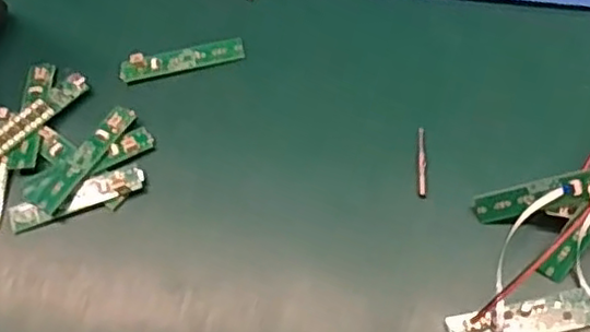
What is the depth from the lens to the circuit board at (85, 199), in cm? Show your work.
Edges: (8, 217), (145, 179)
Actual size across the line of sight ≈ 9.0 cm
Size in pixels = √((145 - 8)² + (217 - 179)²) = 142 px
Focal length ≈ 680 px
Distance from the camera = focal length · actual size / size in pixels = 680 · 9.0 / 142 = 43.1 cm
